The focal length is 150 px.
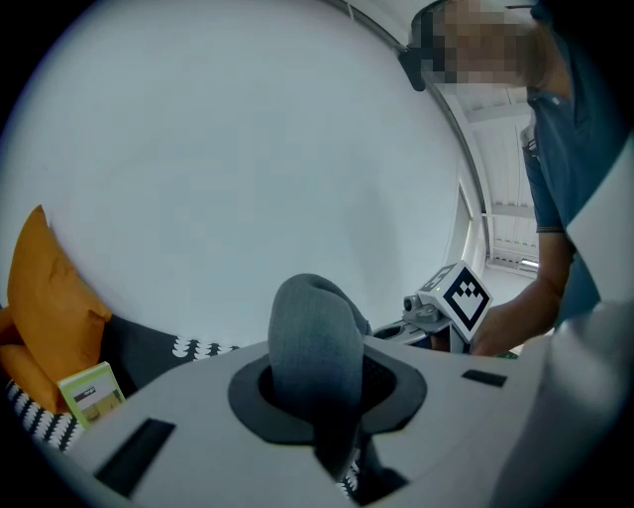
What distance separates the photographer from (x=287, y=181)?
43.6 centimetres

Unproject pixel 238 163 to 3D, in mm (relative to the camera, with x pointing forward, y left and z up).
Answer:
(362, 235, 267)

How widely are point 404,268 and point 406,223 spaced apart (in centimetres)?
25.3

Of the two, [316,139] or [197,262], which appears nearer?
[197,262]

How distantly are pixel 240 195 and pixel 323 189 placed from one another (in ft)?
0.89

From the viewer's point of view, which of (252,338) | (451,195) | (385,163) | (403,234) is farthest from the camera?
(451,195)

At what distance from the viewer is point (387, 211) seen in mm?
656

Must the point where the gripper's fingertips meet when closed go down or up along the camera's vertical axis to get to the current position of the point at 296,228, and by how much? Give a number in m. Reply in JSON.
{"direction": "up", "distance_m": 0.139}

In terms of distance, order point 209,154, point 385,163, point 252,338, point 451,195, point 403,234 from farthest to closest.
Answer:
point 451,195 > point 403,234 > point 385,163 > point 252,338 > point 209,154

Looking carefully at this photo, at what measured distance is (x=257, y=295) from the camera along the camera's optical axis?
44.2 cm

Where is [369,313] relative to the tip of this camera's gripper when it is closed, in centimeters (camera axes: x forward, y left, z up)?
(57.5, -23.6, -23.1)

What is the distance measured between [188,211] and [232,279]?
0.23 metres

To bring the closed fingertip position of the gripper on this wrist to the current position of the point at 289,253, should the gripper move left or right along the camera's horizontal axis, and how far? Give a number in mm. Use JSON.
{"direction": "left", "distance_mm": 103}

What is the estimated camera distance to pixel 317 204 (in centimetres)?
49.3

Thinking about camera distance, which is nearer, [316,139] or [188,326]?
[188,326]

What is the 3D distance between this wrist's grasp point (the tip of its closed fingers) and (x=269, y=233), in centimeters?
38.1

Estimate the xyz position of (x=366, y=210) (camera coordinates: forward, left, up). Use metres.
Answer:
(0.594, -0.195, 0.185)

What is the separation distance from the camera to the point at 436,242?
3.145ft

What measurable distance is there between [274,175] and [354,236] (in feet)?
1.19

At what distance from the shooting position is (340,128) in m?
0.48

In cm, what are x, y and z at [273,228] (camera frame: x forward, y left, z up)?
(44.0, 13.8, 8.1)

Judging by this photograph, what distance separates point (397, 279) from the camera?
768 mm

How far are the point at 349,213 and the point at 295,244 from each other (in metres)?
0.24

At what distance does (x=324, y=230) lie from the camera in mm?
518

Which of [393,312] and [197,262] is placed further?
[393,312]

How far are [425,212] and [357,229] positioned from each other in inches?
23.92

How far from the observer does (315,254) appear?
0.51m
